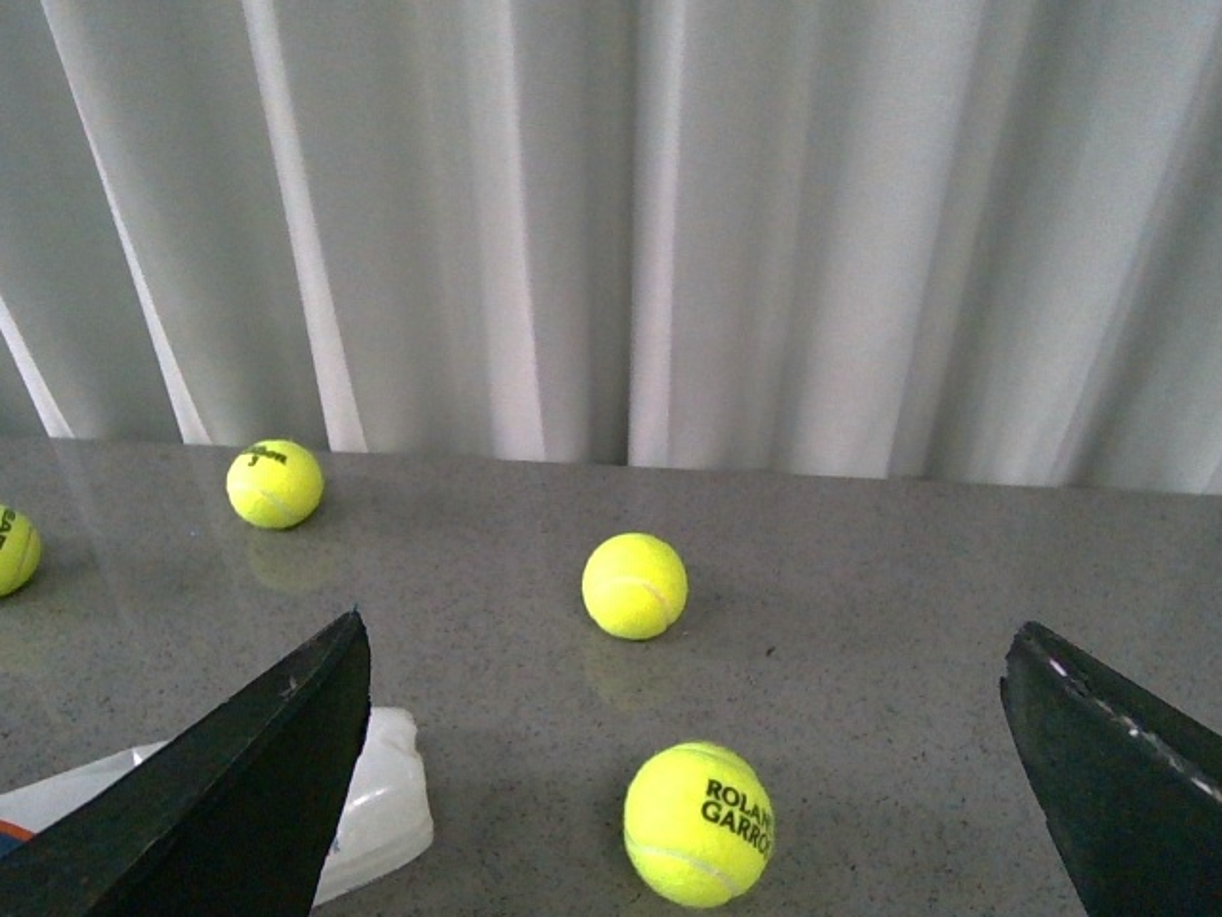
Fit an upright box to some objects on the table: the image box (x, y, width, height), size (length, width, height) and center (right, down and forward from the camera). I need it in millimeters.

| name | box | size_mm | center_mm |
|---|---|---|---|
| yellow tennis ball | [624, 741, 151, 166] | [61, 58, 61] | [39, 174, 337] |

